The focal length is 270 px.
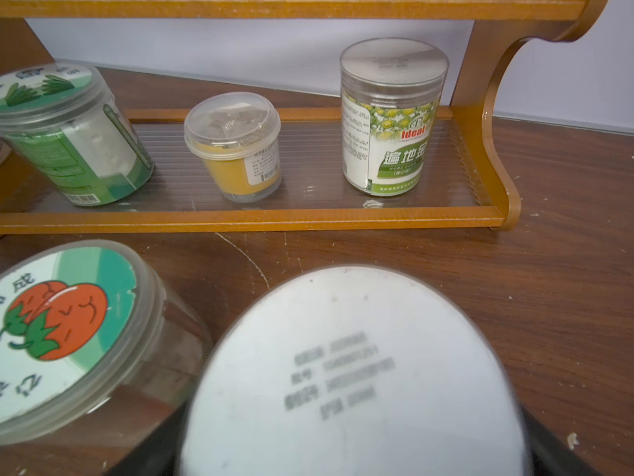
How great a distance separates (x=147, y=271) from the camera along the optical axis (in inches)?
5.80

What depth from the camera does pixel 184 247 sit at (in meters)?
0.268

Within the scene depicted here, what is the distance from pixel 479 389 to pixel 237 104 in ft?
0.931

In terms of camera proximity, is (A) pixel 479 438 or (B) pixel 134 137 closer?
(A) pixel 479 438

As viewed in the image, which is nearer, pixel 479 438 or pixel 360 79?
pixel 479 438

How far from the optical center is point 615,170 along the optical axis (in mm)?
306

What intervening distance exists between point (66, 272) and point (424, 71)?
0.261m

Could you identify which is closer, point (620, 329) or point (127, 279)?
point (127, 279)

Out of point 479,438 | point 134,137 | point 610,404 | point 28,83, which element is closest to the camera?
point 479,438

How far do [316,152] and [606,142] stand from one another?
39.3cm

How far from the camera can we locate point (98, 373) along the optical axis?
0.120m

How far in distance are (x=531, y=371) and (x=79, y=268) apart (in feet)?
0.957

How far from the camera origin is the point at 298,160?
333 mm

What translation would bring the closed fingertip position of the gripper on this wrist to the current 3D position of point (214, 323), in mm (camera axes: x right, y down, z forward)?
(-88, 13, 123)

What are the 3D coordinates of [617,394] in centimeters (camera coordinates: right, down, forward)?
(20.9, 10.2, 17.0)

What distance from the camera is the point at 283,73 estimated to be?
429mm

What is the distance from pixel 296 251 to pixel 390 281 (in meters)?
0.170

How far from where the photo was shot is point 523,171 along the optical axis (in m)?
0.309

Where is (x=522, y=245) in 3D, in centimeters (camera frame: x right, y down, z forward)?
(20.2, 0.7, 24.7)

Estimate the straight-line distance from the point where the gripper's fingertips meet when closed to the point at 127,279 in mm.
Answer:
118

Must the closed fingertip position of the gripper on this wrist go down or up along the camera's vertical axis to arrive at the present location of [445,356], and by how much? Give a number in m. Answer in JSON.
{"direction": "up", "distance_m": 0.019}

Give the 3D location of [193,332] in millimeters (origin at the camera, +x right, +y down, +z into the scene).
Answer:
(-77, 56, 175)

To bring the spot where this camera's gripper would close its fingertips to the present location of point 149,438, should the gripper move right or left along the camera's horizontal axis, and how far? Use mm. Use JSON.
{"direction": "left", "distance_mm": 54}

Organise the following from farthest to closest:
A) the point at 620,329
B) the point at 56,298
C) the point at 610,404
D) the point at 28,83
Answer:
1. the point at 28,83
2. the point at 620,329
3. the point at 610,404
4. the point at 56,298

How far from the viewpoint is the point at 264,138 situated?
25.0cm

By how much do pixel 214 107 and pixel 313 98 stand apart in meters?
0.202

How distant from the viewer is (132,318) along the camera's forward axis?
13.0cm
